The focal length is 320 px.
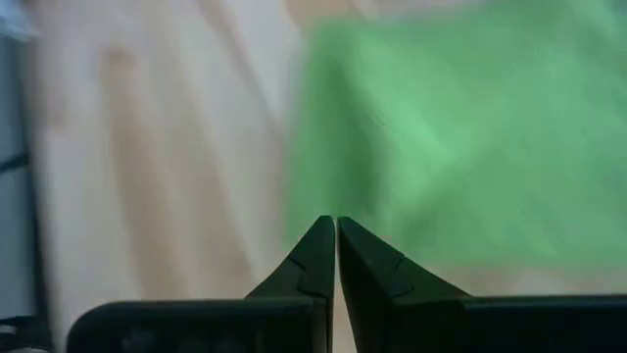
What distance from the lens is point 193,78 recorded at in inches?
9.58

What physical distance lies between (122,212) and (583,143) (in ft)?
0.944

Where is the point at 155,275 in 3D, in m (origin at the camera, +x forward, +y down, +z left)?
(0.206, 0.063, 0.101)

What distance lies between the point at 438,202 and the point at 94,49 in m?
0.311

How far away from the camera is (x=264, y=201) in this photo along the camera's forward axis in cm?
20.2

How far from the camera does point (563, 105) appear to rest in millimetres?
176

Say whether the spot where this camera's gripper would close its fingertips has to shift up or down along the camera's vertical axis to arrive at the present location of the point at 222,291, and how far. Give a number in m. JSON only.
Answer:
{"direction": "down", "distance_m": 0.051}

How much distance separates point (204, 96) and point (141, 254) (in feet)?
0.390

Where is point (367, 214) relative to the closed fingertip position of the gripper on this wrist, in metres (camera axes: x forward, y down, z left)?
(0.075, 0.003, -0.022)

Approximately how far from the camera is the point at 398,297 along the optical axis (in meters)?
0.059

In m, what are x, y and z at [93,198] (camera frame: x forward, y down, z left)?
(0.234, 0.016, 0.161)

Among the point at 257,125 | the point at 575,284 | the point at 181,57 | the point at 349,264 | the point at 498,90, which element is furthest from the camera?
the point at 181,57

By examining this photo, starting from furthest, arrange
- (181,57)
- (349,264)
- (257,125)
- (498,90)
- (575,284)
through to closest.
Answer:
1. (181,57)
2. (257,125)
3. (498,90)
4. (575,284)
5. (349,264)

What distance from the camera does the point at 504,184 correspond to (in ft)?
0.564

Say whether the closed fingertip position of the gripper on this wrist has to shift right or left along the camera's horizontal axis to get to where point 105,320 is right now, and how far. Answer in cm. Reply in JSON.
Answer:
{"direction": "left", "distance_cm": 3.3}

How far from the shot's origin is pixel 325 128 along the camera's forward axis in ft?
0.674

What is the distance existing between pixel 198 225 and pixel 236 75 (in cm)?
11.1

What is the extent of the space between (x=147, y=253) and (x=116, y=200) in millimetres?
50

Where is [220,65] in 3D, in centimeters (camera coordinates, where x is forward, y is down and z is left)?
(24.1, -8.5, 6.9)

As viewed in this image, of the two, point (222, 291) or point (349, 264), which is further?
point (222, 291)

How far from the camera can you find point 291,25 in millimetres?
235

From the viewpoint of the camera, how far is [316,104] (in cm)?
21.2

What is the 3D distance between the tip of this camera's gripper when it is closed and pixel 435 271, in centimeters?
8.6

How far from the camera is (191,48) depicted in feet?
0.829

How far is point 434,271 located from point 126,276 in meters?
0.193

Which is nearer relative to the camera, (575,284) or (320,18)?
(575,284)
